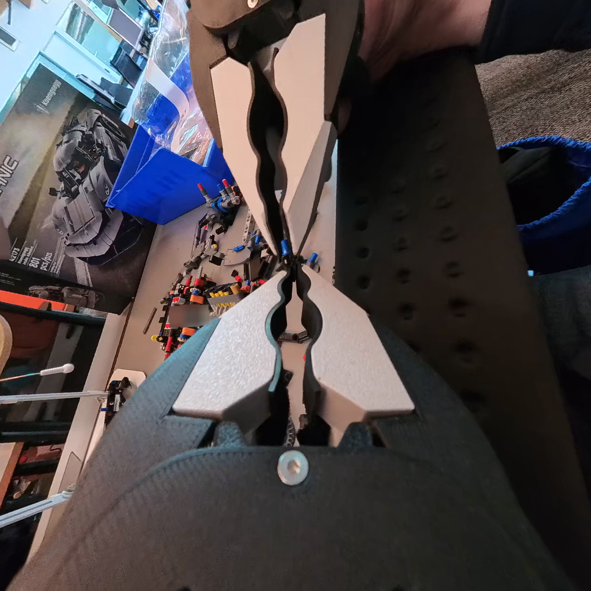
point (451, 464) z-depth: 5.3 cm.
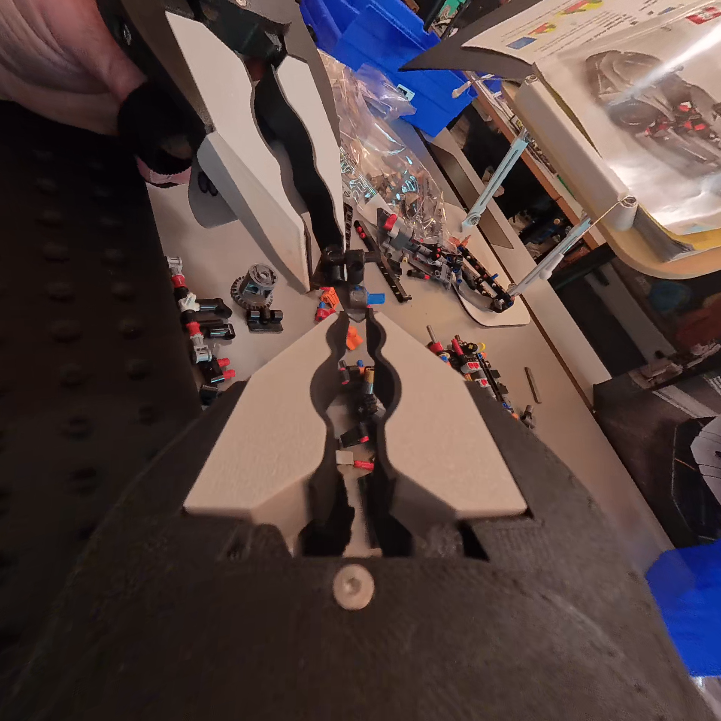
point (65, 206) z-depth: 17.4 cm.
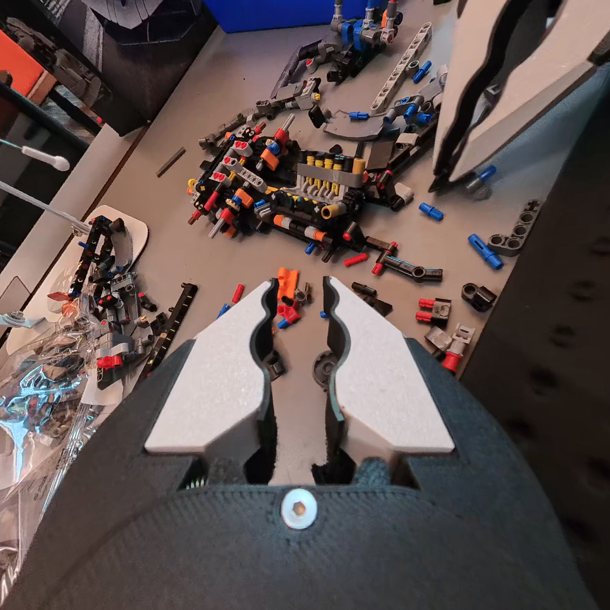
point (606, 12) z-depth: 10.4 cm.
